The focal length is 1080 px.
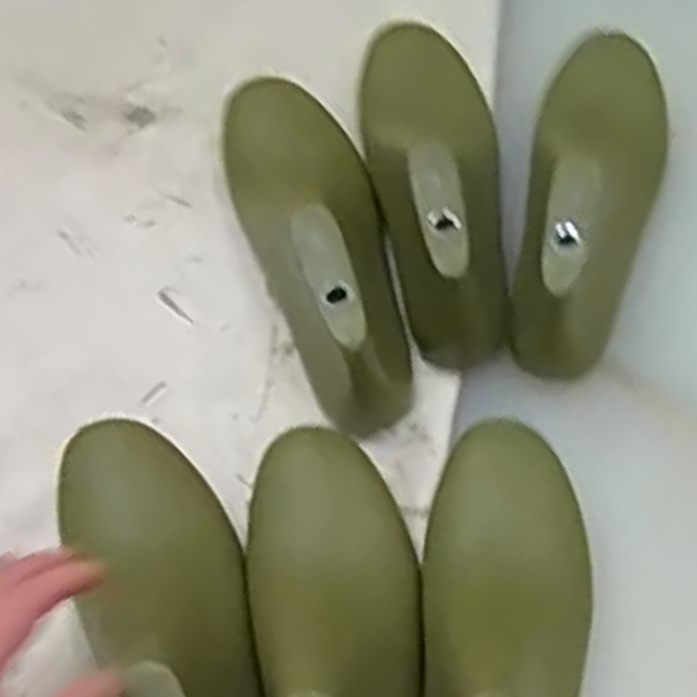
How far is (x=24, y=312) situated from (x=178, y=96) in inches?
7.42

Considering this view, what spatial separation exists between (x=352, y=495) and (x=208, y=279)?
0.205 m

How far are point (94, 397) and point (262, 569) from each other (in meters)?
0.176

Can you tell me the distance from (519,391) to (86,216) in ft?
0.996

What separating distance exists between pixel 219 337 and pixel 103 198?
13.6 cm

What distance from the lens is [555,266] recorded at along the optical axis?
56.5 centimetres

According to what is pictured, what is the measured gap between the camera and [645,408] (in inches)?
23.85

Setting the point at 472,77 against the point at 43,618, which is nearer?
the point at 43,618

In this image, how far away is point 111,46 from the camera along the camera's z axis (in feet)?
2.675

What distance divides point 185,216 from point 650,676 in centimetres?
40.5

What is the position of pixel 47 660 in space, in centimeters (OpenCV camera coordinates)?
(-11.6, 12.1, 41.8)

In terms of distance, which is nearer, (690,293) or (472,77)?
(690,293)

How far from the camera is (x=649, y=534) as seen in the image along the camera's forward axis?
0.555 meters

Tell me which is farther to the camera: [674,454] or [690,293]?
[690,293]

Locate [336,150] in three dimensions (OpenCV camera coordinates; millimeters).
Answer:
(-6, -125, 717)

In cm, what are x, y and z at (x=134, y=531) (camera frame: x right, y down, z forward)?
(-10.7, 9.2, 54.5)

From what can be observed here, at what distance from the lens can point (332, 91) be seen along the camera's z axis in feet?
2.593

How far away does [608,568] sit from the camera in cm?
53.8

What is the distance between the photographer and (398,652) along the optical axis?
49.7 centimetres

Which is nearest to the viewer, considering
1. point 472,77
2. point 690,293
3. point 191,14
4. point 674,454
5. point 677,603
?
point 677,603

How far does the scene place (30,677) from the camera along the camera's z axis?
40.9cm

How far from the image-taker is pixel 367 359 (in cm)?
55.6

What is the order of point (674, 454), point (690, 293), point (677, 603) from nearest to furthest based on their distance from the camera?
point (677, 603)
point (674, 454)
point (690, 293)
